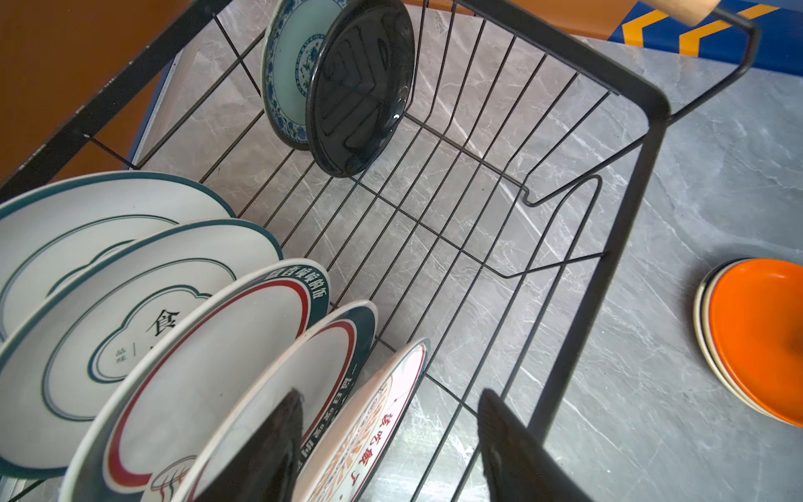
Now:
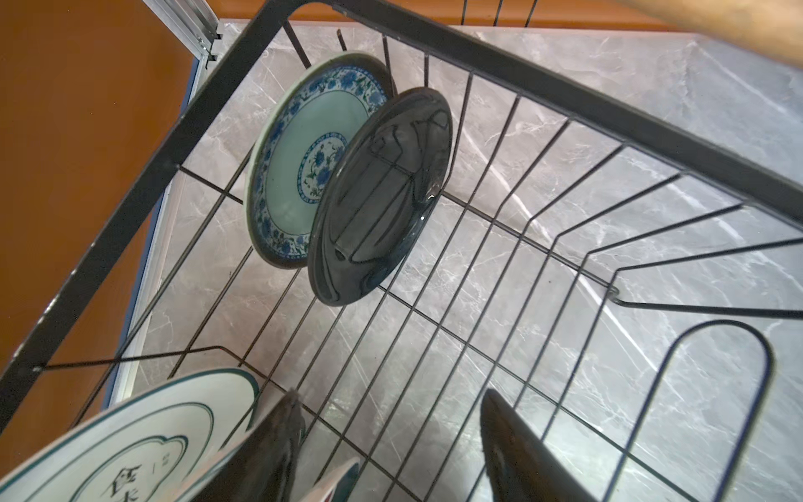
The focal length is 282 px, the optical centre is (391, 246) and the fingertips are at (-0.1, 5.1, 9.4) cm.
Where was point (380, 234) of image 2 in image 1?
[356, 134]
